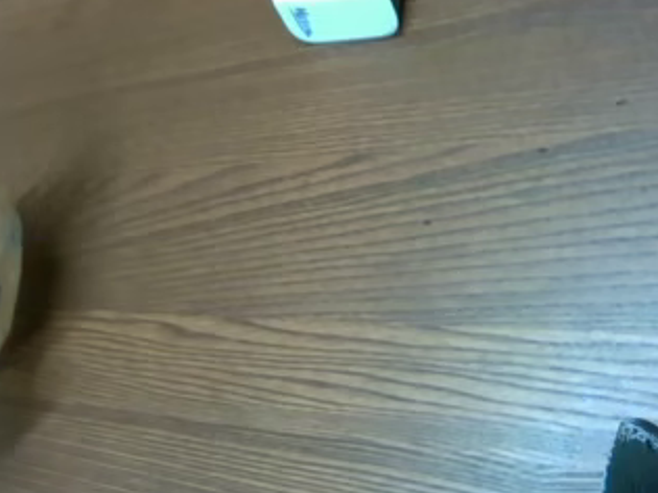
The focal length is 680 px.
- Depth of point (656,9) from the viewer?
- Somewhere near 424 mm.
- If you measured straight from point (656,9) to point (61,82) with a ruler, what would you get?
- Around 518 mm, point to point.
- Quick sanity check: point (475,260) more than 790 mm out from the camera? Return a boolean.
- False
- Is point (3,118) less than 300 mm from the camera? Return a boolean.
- False
